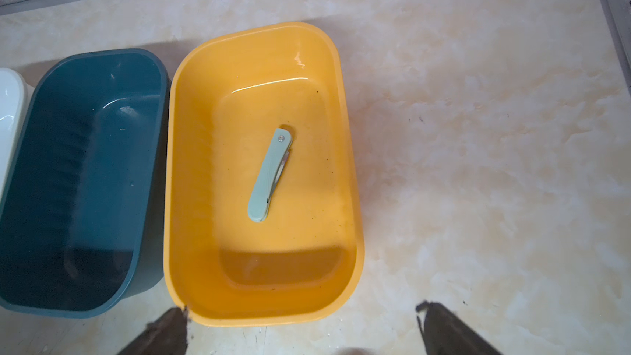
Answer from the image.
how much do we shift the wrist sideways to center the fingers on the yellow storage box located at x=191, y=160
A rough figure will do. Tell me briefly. About 11 cm left, I think.
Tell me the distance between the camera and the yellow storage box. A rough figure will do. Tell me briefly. Somewhere near 26 cm.
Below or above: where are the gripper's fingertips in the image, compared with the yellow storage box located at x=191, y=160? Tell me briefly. The gripper's fingertips appear below the yellow storage box located at x=191, y=160 in the image.
